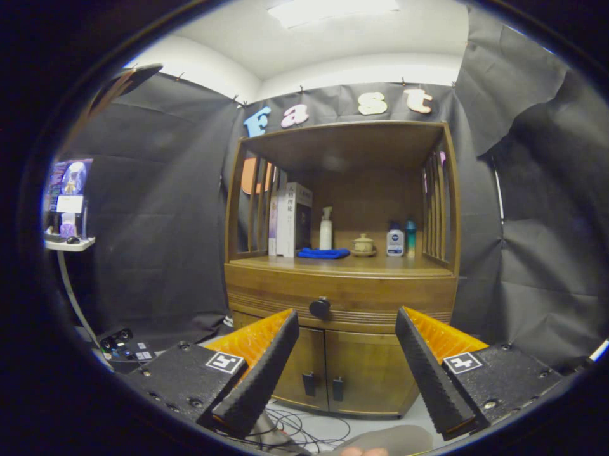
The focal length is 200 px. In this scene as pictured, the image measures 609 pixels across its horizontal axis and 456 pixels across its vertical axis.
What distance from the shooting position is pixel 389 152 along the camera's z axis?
21.39 inches

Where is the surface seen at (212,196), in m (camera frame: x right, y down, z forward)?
(-0.658, -0.251, 1.311)

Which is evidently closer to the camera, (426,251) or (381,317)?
(381,317)

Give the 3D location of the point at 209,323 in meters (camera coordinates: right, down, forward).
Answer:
(-0.757, 0.778, 1.227)

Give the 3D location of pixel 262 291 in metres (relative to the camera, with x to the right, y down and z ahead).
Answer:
(-0.106, 0.169, 0.457)

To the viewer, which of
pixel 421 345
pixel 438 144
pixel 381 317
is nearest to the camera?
pixel 421 345

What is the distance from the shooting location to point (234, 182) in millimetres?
539

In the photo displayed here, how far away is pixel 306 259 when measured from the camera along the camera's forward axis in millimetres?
601

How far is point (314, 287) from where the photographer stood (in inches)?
16.18

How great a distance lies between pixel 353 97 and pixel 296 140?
911 millimetres

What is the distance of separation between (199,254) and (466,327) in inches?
64.83

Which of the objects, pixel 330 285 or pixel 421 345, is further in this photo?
pixel 330 285

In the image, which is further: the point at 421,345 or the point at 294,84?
the point at 294,84

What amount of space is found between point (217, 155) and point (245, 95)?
819 millimetres

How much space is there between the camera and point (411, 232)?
63.7 cm

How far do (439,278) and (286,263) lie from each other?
1.208ft

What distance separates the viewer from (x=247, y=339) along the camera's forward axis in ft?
0.32

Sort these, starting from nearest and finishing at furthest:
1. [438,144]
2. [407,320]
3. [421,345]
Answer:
[421,345] < [407,320] < [438,144]

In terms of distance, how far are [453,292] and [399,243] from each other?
1.143ft

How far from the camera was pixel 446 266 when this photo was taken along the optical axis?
0.37 metres

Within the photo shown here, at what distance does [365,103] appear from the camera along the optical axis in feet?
3.27

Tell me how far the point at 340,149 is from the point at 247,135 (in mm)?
1167

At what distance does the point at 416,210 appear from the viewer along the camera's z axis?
652mm
